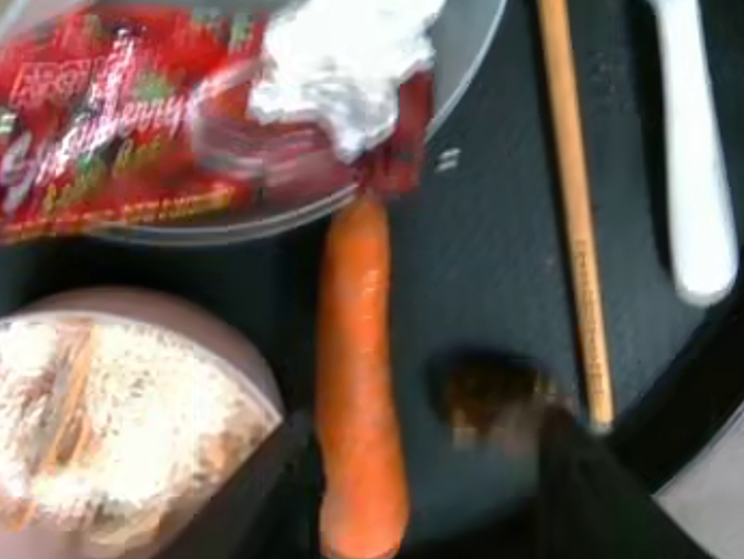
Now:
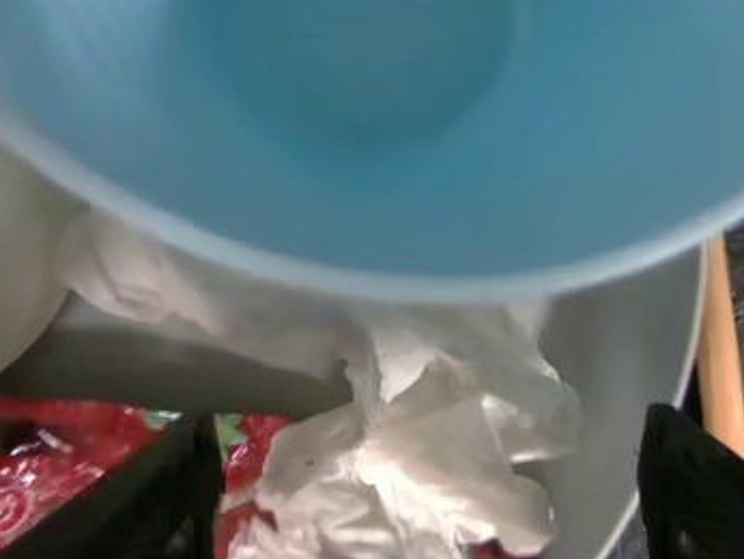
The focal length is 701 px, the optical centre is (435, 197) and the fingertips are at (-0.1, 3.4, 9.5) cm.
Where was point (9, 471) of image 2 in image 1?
[119, 45]
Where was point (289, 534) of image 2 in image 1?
[286, 72]
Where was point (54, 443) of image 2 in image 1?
[143, 29]
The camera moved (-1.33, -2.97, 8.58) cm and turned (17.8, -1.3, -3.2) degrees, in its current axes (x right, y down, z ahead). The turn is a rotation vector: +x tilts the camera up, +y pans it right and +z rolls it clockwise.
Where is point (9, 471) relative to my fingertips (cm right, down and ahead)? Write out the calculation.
Match in image 1: (119, 45)
Lens distortion: small
Corrected for the turn = (119, 45) rotated by (-17.8, 1.3, 3.2) degrees = (147, 249)
Parallax in y = 249 - 471 = -222 px
Pixels from centre = 249 - 197 = 52 px
Depth = (focal length * move down - pixels from centre * move ahead) / parallax = (701 * (-2.97) - 52 * 8.58) / (-222) = (-2081.97 - 446.16) / (-222) = -2528.13 / (-222) = 11.4 cm
Right of the camera = (x - centre x) * depth / focal length = (9 - 435) * 11.4 / 701 = -6.9 cm
Down from the camera = (y - centre y) * depth / focal length = (471 - 197) * 11.4 / 701 = 4.5 cm
Offset = (right, down, depth) - fingertips = (-6.9, 4.5, 11.4) - (-0.1, 3.4, 9.5) = (-6.8, 1.1, 1.9) cm
Between the fingers? no
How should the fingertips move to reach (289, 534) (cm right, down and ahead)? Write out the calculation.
Match in image 1: (286, 72)
Lens distortion: small
Corrected for the turn = (286, 72) rotated by (-17.8, 1.3, 3.2) degrees = (305, 284)
Parallax in y = 284 - 534 = -250 px
Pixels from centre = 284 - 197 = 87 px
Depth = (focal length * move down - pixels from centre * move ahead) / parallax = (701 * (-2.97) - 87 * 8.58) / (-250) = (-2081.97 - 746.46) / (-250) = -2828.43 / (-250) = 11.3 cm
Right of the camera = (x - centre x) * depth / focal length = (289 - 435) * 11.3 / 701 = -2.4 cm
Down from the camera = (y - centre y) * depth / focal length = (534 - 197) * 11.3 / 701 = 5.4 cm
Offset = (right, down, depth) - fingertips = (-2.4, 5.4, 11.3) - (-0.1, 3.4, 9.5) = (-2.3, 2.0, 1.8) cm
Between the fingers? no
